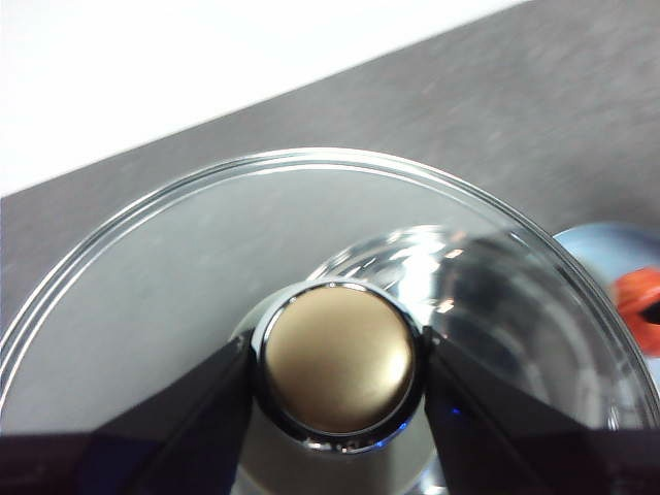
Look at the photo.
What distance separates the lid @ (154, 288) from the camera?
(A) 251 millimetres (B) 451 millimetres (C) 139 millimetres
(B) 451 millimetres
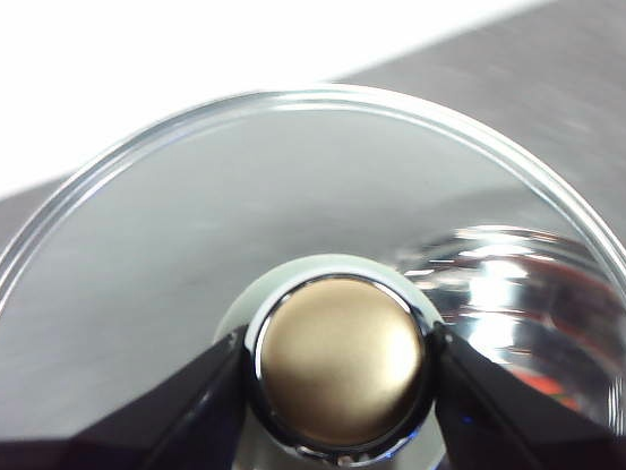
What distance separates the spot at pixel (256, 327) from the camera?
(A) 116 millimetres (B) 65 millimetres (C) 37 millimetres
(A) 116 millimetres
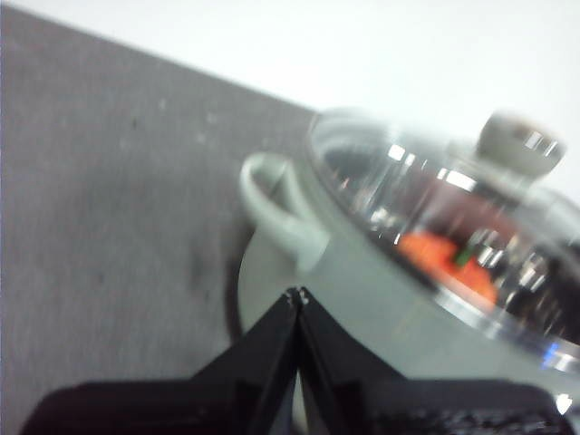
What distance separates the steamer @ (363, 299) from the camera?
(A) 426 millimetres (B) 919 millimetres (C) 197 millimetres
(C) 197 millimetres
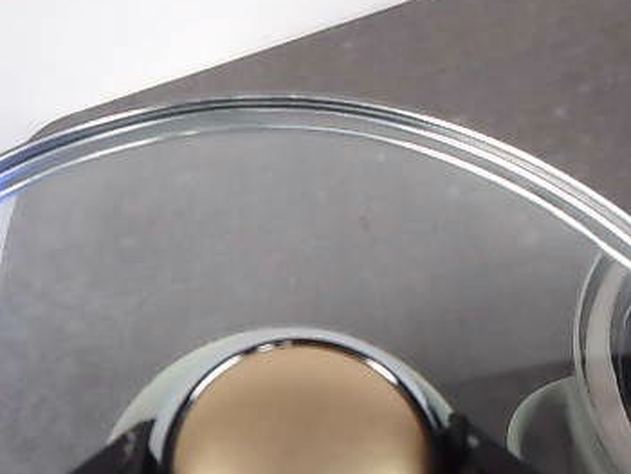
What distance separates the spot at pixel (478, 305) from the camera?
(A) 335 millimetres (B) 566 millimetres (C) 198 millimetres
(B) 566 millimetres
